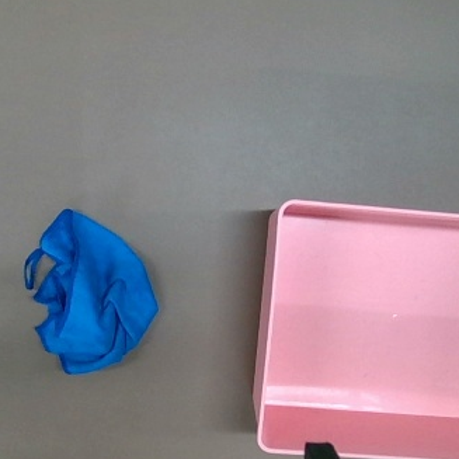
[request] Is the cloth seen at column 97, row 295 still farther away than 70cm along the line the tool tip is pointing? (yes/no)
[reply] No.
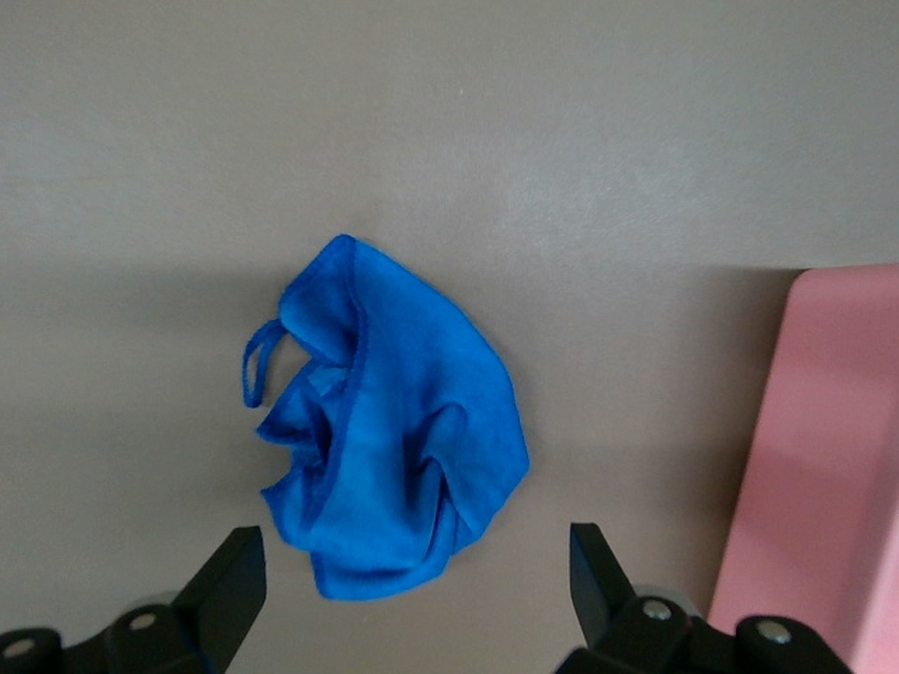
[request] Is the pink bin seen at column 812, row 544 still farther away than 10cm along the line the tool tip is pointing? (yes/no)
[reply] No.
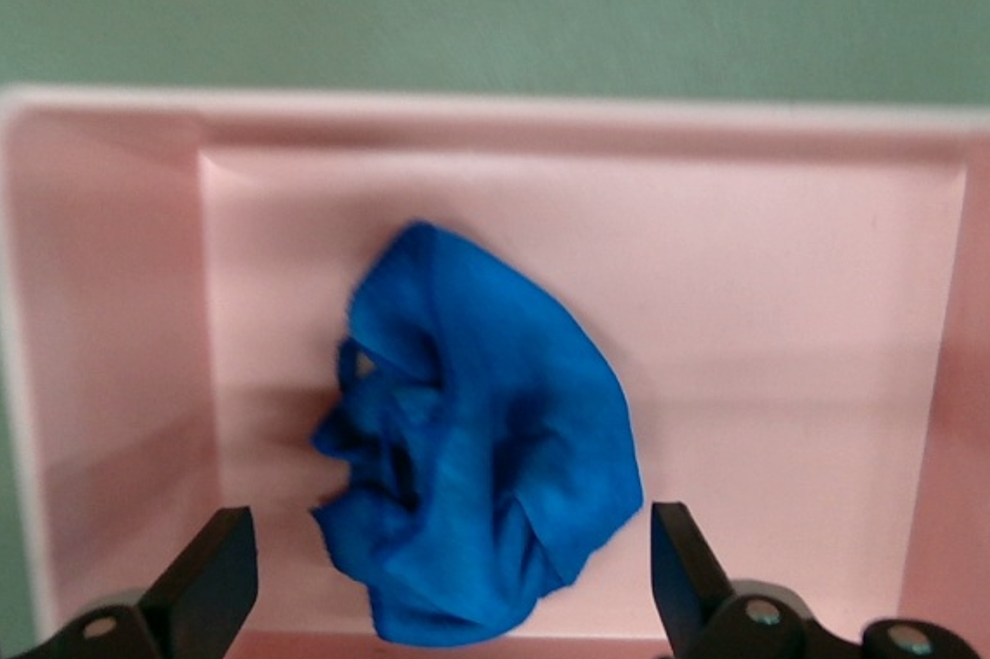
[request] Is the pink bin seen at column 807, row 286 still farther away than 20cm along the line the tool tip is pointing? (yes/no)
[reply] No.
